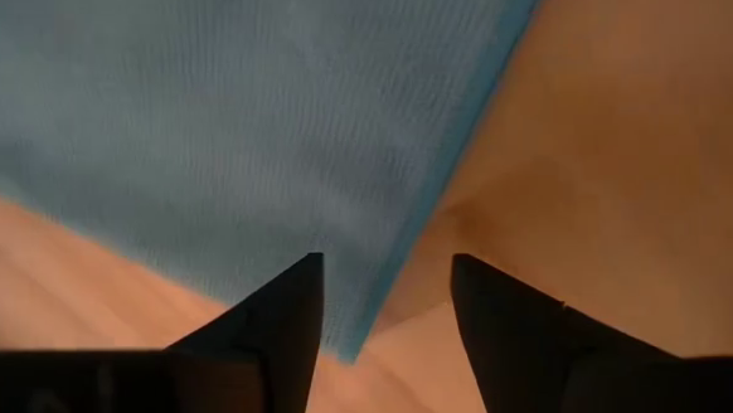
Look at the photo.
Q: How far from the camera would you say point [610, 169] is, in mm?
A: Close to 97 mm.
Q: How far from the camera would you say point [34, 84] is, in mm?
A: Close to 130 mm.
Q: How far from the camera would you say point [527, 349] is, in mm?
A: Close to 70 mm.
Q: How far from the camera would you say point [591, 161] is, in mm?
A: Close to 97 mm.
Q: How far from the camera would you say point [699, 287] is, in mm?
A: Close to 105 mm.
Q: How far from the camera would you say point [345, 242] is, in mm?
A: Close to 127 mm.
